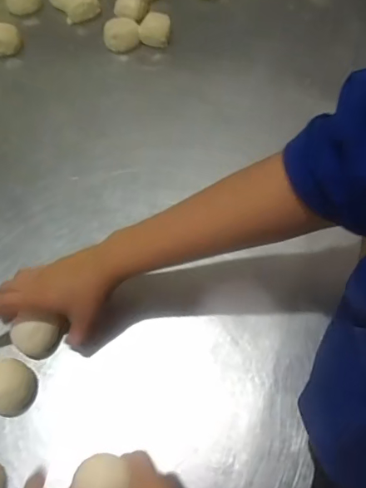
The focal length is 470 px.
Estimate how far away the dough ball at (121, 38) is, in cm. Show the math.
Edge pixels: (102, 36), (139, 36)
Physical size ≈ 5.9 cm
Apparent size = 139 − 102 = 37 px
Depth = focal length × physical size / apparent size = 470 × 5.9 / 37 = 74.9 cm
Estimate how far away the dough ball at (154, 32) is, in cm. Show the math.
Edge pixels: (154, 11), (154, 48)
Physical size ≈ 6.1 cm
Apparent size = 48 − 11 = 37 px
Depth = focal length × physical size / apparent size = 470 × 6.1 / 37 = 77.5 cm
